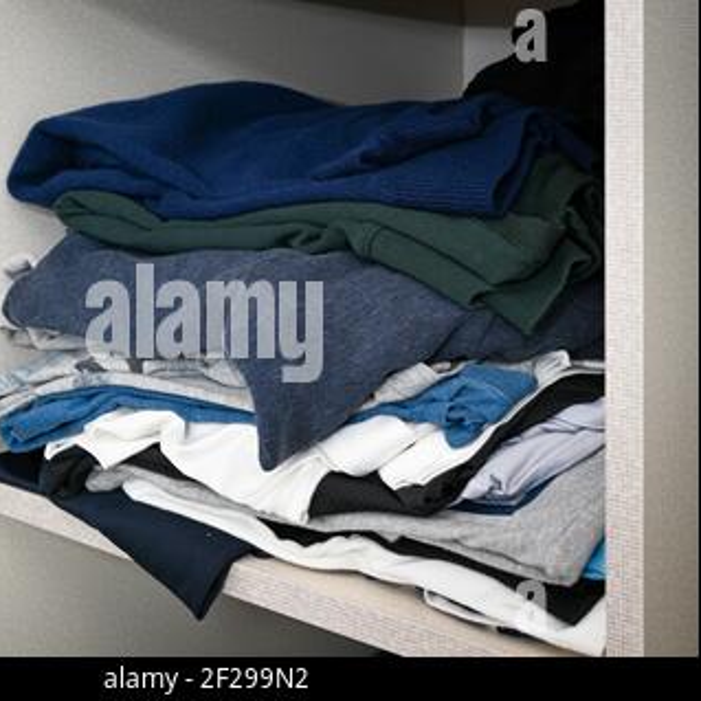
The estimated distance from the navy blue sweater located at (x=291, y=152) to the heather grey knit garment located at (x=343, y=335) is 0.210 m.
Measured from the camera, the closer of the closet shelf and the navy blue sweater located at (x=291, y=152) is the closet shelf.
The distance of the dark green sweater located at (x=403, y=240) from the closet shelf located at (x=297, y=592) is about 0.227 m.
